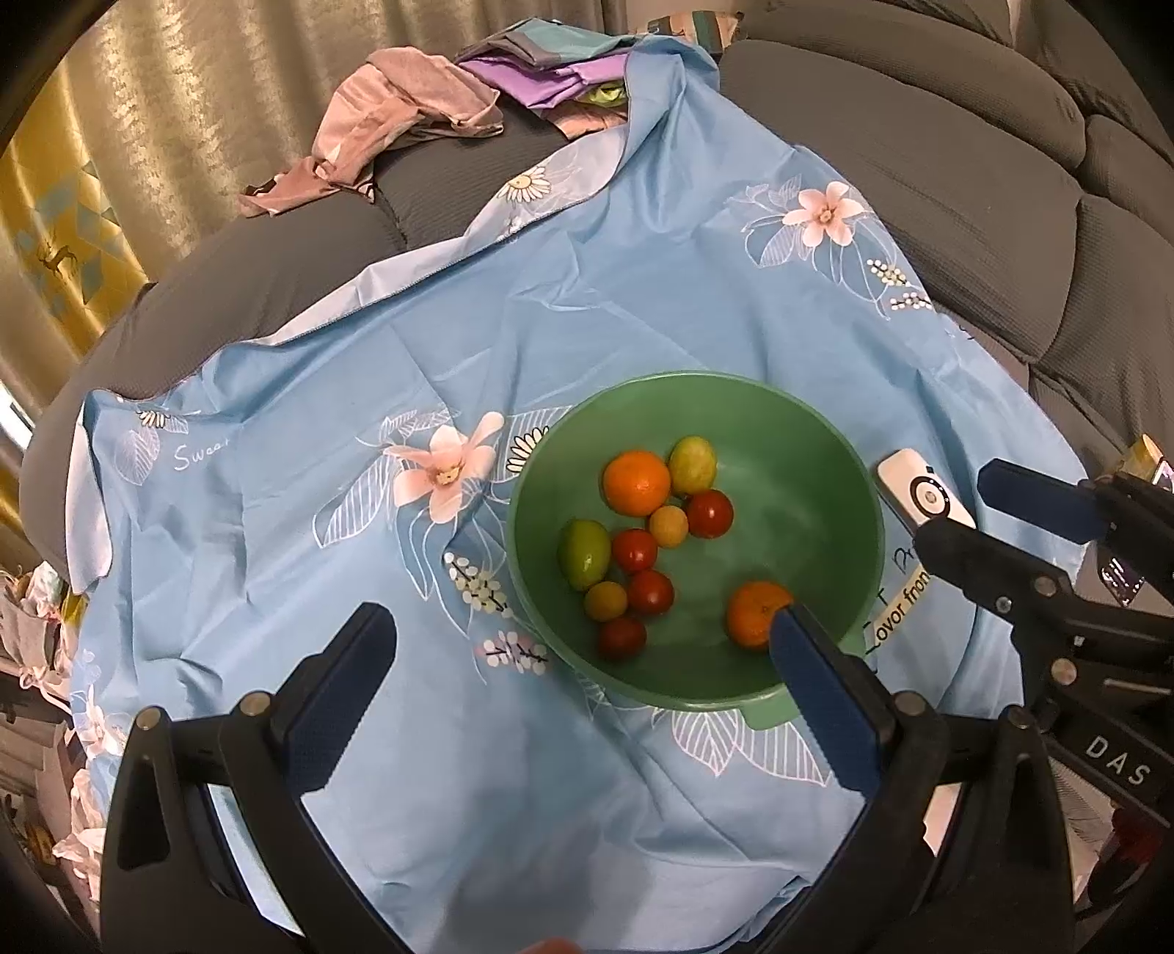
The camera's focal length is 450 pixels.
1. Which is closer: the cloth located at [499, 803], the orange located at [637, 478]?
The cloth.
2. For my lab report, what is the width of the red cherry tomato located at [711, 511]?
30 mm.
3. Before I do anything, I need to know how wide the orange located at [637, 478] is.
45 mm.
